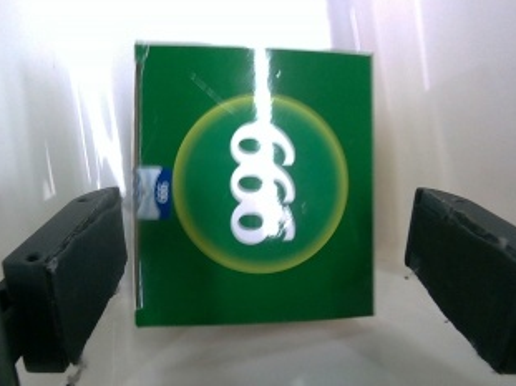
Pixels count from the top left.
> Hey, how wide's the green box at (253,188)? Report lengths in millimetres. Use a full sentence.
The green box at (253,188) is roughly 74 mm across.
